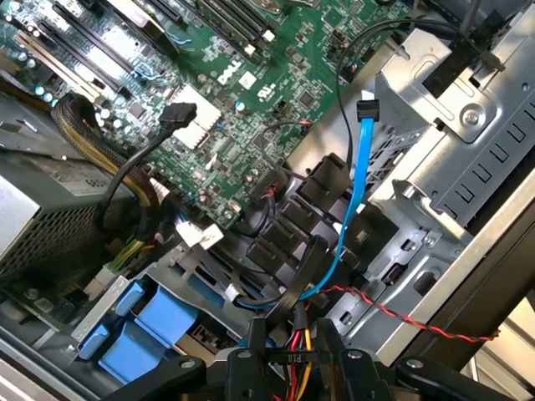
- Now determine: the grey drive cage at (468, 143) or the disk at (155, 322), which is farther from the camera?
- the grey drive cage
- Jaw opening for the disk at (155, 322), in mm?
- 26 mm
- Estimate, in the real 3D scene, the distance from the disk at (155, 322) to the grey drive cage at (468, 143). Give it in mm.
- 242 mm
